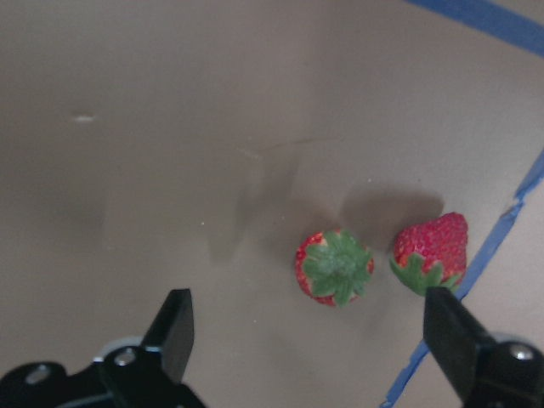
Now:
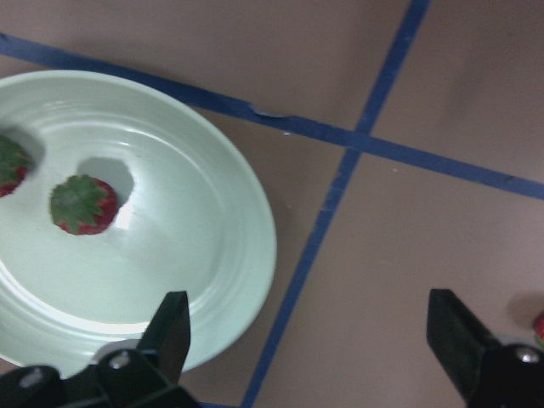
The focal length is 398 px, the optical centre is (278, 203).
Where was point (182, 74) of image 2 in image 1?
out of view
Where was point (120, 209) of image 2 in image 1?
out of view
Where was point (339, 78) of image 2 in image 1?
out of view
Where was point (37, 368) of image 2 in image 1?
on the gripper
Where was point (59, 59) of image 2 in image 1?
out of view
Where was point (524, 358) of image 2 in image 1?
on the gripper
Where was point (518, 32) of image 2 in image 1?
out of view
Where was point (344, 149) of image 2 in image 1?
out of view
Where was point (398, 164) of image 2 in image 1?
out of view
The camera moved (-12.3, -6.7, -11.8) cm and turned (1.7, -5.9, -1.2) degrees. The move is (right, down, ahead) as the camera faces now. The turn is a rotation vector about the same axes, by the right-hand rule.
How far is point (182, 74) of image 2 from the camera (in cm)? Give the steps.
In image 1: out of view, so can't triangulate
Estimated depth ~ 19.9 cm
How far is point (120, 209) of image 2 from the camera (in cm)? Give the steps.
In image 1: out of view, so can't triangulate
Estimated depth ~ 22.6 cm
